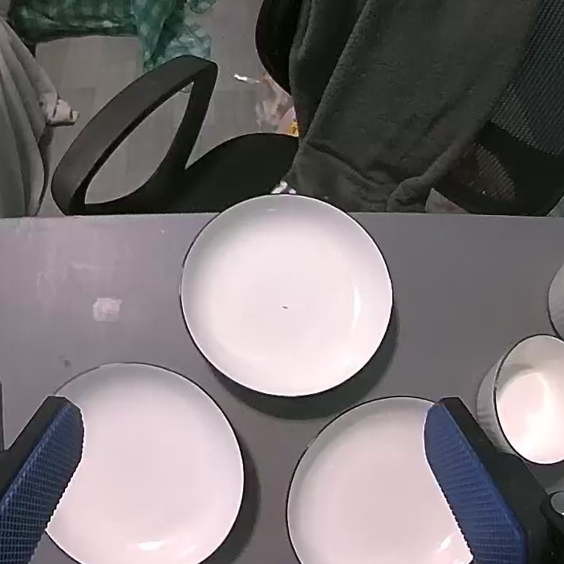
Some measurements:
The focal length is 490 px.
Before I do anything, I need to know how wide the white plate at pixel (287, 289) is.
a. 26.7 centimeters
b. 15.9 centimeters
b.
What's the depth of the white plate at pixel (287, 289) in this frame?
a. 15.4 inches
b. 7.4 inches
a.
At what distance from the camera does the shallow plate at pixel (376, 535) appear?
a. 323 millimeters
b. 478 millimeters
a.
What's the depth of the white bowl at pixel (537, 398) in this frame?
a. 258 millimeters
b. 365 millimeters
b.
